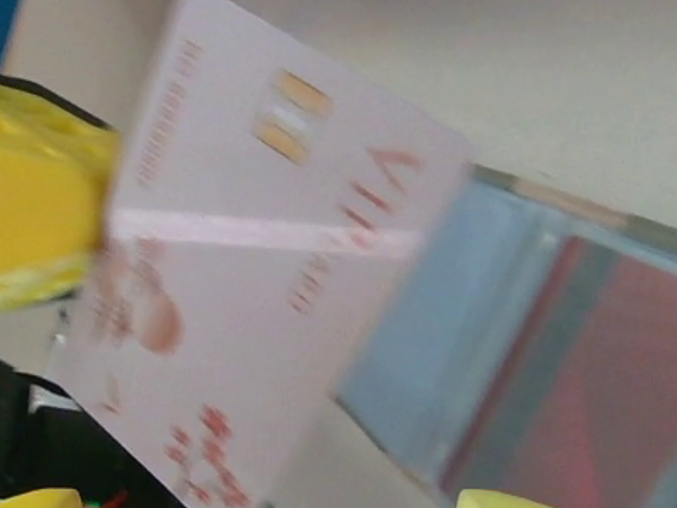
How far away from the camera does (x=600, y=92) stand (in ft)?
0.70

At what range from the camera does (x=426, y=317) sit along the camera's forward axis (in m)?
0.24

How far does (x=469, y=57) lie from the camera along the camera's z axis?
10.47 inches

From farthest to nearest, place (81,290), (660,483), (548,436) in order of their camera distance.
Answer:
(548,436) > (660,483) > (81,290)

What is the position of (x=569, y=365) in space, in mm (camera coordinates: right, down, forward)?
(62, 30, 189)

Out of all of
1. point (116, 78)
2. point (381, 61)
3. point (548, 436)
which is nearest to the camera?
point (548, 436)

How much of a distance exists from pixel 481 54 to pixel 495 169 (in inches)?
1.98

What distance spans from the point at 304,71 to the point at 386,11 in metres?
0.24

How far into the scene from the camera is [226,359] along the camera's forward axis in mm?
112

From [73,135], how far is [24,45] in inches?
22.04

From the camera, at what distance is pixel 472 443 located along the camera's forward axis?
209 millimetres

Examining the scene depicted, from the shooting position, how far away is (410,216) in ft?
0.30

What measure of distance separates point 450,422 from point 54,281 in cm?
13.5

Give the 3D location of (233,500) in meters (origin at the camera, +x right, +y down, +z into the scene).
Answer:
(-0.018, 0.043, 0.115)

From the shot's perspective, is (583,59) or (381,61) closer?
(583,59)

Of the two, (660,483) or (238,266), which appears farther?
(660,483)

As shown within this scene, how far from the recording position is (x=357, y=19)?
344 mm

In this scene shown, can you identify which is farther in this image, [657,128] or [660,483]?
[657,128]

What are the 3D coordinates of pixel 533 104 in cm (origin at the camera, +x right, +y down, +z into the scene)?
(6.3, -4.9, 23.3)

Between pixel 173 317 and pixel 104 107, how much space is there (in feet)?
2.00

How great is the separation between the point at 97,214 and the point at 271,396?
0.05m

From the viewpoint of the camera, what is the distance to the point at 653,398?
0.17m

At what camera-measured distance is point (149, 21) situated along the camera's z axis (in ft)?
2.19
